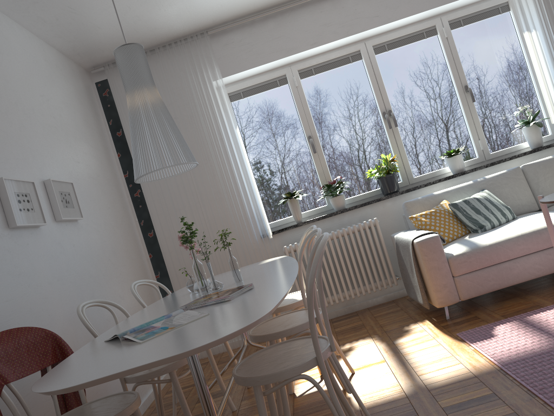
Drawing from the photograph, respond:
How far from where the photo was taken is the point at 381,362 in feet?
9.67

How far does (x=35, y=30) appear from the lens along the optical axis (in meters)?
3.56

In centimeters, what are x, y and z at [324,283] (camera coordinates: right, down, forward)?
(42, 59, 425)

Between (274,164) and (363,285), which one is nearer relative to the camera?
(363,285)

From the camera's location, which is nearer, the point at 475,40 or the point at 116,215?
the point at 116,215

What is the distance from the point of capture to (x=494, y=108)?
15.2 feet

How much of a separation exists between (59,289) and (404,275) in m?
2.56

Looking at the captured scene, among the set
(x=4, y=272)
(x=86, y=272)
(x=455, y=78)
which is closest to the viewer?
(x=4, y=272)

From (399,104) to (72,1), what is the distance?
117 inches

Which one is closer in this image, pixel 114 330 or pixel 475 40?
pixel 114 330

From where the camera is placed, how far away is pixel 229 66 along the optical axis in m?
4.50

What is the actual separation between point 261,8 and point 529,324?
11.1ft

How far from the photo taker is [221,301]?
1.93 meters

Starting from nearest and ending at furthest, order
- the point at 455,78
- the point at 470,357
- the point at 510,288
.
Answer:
the point at 470,357, the point at 510,288, the point at 455,78

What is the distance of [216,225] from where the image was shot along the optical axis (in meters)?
4.45

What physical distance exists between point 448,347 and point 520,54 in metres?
3.23

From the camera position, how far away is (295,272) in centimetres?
216

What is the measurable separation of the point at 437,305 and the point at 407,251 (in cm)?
48

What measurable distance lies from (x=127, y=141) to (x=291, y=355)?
3248 mm

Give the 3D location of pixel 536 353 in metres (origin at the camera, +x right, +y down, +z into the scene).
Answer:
(1.28, 0.68, 2.37)

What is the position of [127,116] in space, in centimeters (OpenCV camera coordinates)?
(-138, -93, 445)

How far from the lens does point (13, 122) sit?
294 cm

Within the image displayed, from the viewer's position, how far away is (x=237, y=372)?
1842mm
